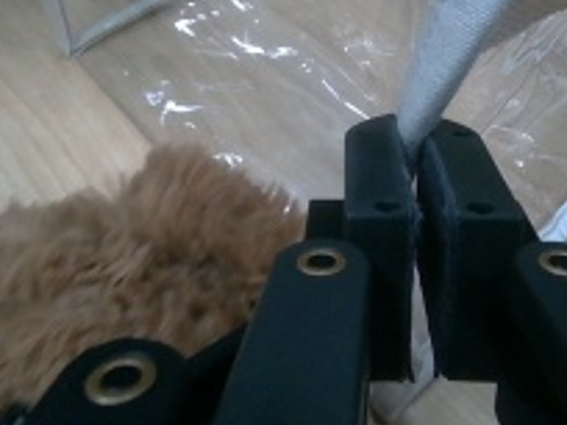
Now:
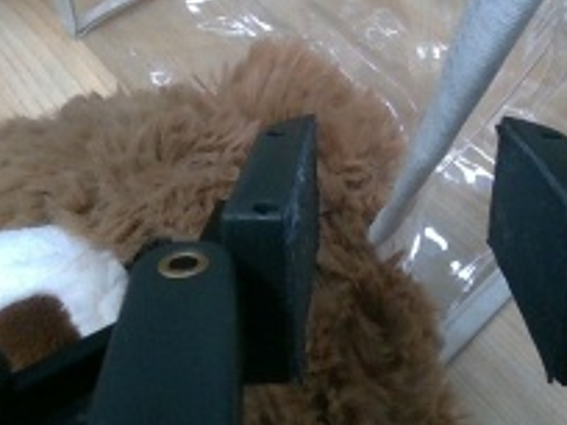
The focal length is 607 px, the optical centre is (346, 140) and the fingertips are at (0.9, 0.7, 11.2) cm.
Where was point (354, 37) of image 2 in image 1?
[339, 56]
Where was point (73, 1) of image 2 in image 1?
[68, 21]
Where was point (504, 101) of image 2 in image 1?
[490, 120]
